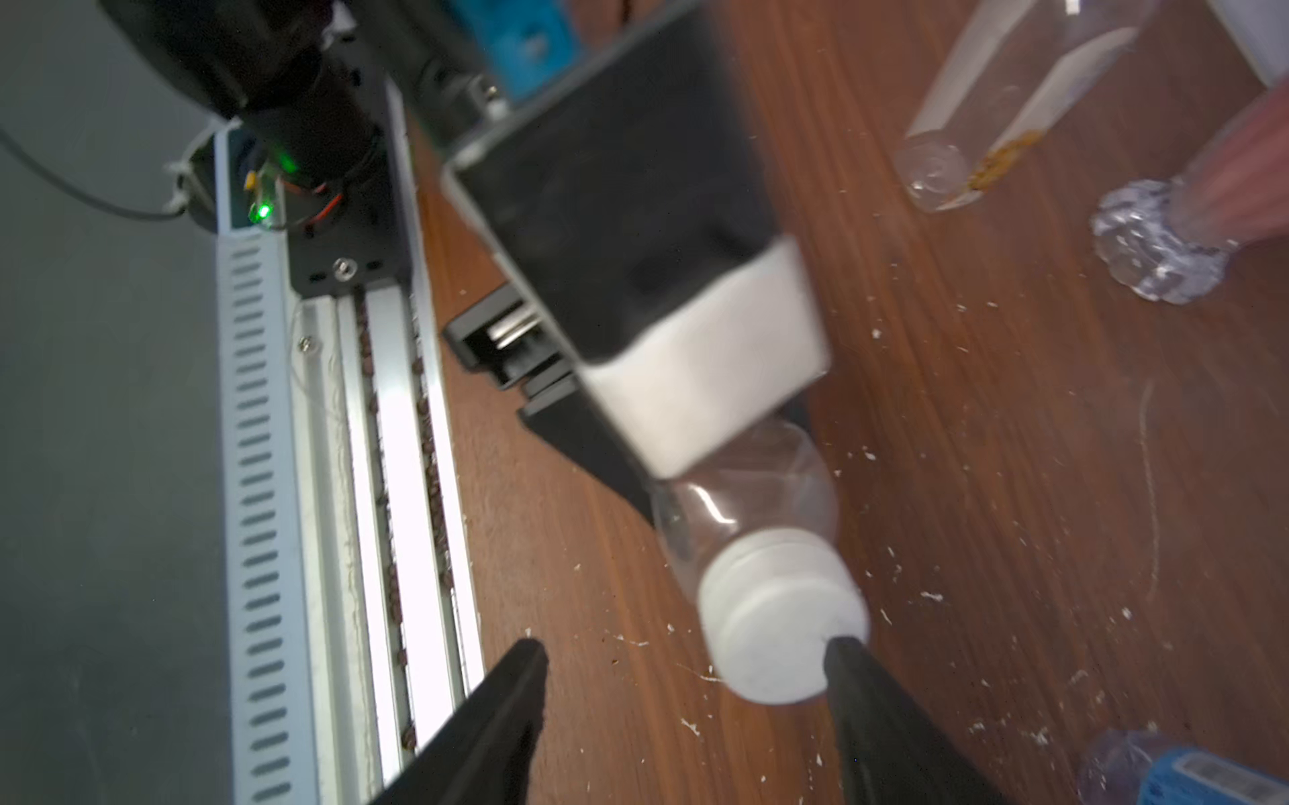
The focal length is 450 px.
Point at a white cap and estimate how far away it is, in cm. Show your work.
Location: (781, 627)
Edges: (707, 643), (855, 586)
Size in the image = √((855 − 707)² + (643 − 586)²) = 159 px
Real size ≈ 3.8 cm
Distance = focal length × real size ÷ size in the image = 450 × 3.8 ÷ 159 = 10.8 cm
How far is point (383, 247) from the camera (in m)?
0.297
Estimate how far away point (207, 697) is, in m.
0.238
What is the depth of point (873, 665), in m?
0.084
